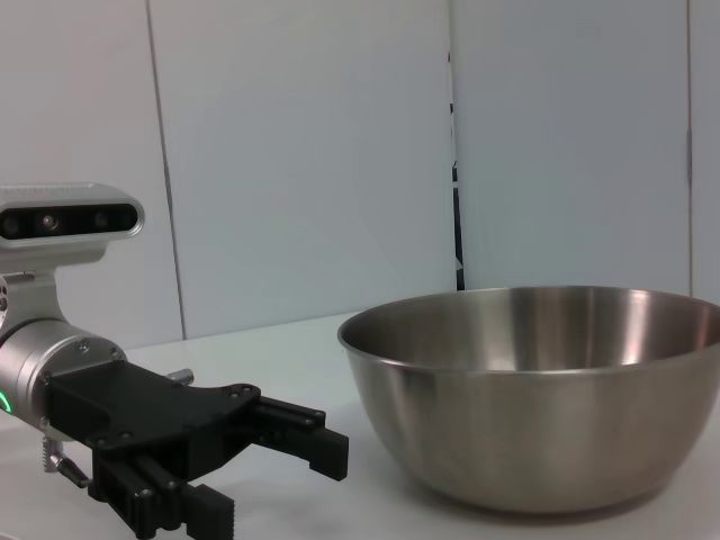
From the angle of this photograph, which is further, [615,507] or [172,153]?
[172,153]

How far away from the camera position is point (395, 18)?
84.7 centimetres

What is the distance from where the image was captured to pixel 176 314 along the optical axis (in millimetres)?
791

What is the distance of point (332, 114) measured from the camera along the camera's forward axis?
2.728 feet

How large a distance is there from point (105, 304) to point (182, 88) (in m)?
0.252

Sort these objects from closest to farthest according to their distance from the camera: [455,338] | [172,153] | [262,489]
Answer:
1. [262,489]
2. [455,338]
3. [172,153]

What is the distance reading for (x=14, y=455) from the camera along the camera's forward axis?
1.582ft

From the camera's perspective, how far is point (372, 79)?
84.8 centimetres

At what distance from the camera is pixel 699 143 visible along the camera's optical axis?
613 mm

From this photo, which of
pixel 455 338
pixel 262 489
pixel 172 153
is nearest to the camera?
pixel 262 489

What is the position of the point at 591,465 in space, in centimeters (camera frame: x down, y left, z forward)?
(8.8, -10.2, 31.3)

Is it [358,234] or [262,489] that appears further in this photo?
[358,234]

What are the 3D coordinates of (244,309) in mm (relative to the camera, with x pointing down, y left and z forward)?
(46, 149, 824)

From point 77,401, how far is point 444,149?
2.262 feet

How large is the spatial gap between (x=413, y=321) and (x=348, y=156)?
42.5 cm

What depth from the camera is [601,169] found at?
27.97 inches

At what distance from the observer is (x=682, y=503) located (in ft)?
1.167

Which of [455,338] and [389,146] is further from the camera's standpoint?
[389,146]

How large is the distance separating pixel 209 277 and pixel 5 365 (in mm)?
479

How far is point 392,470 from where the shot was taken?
416mm

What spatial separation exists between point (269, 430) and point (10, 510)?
7.52 inches

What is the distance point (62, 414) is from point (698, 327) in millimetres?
324

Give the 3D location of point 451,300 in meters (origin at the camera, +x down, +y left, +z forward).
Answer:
(0.021, -0.059, 0.476)
